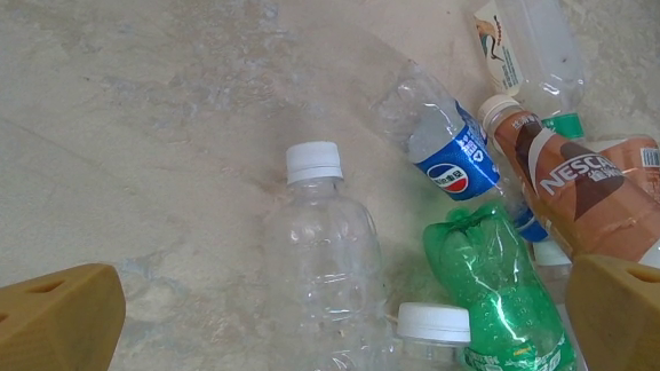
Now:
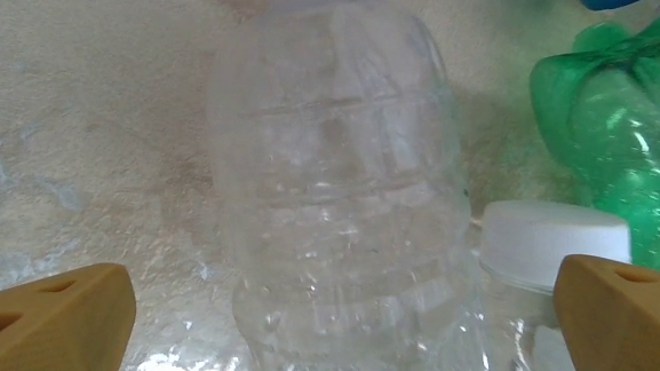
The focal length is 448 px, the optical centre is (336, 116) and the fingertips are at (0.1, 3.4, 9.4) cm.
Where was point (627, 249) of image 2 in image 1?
[468, 322]
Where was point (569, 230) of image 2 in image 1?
[433, 309]
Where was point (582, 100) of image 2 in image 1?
[444, 246]
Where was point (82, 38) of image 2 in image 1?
[197, 205]
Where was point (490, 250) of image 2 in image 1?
[398, 323]
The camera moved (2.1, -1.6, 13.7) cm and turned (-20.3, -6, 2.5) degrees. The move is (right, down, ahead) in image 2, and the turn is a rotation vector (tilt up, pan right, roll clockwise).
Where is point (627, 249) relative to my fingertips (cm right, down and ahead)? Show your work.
In image 1: (468, 322)
Lens distortion: small
With the camera's turn undone = (468, 322) rotated by (20.3, 6, -2.5) degrees = (512, 148)
Disparity in x = 512 - 627 = -115 px
Pixels from centre = 512 - 336 = 176 px
Depth = (focal length * move right - pixels from centre * move ahead) / disparity = (448 * 2.1 - 176 * 13.7) / (-115) = (940.8 - 2411.2) / (-115) = -1470.4 / (-115) = 12.8 cm
Right of the camera ~ 8.5 cm
Down from the camera ~ 3.8 cm
From the fingertips = (right, down, depth) - fingertips = (8.5, 3.8, 12.8) - (0.1, 3.4, 9.4) = (8.4, 0.4, 3.4) cm
If I closed now, would that point be between the fingertips? no
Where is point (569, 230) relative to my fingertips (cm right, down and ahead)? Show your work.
In image 1: (433, 309)
Lens distortion: small
With the camera's turn undone = (433, 309) rotated by (20.3, 6, -2.5) degrees = (478, 137)
Disparity in y = 137 - 230 = -93 px
Pixels from centre = 137 - 116 = 21 px
Depth = (focal length * move down - pixels from centre * move ahead) / disparity = (448 * (-1.6) - 21 * 13.7) / (-93) = (-716.8 - 287.7) / (-93) = -1004.5 / (-93) = 10.8 cm
Right of the camera = (x - centre x) * depth / focal length = (569 - 336) * 10.8 / 448 = 5.6 cm
Down from the camera = (y - centre y) * depth / focal length = (230 - 116) * 10.8 / 448 = 2.7 cm
From the fingertips = (right, down, depth) - fingertips = (5.6, 2.7, 10.8) - (0.1, 3.4, 9.4) = (5.5, -0.7, 1.4) cm
If I closed now, would that point be between the fingertips? no
